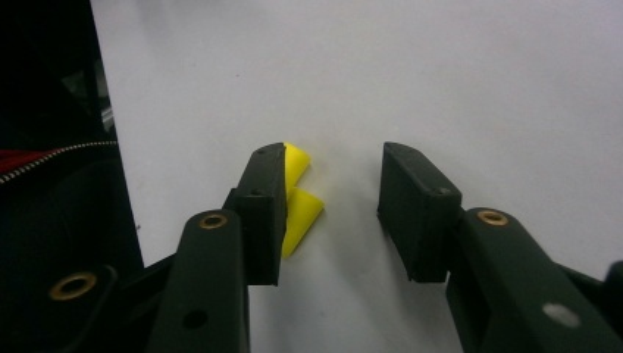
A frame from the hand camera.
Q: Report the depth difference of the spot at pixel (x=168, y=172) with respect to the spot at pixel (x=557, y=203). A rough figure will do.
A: 2 inches
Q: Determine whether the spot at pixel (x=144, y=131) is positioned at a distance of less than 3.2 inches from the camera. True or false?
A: False
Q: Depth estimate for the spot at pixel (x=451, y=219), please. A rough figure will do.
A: 3 inches
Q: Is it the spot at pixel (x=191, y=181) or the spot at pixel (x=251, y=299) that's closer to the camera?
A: The spot at pixel (x=251, y=299)
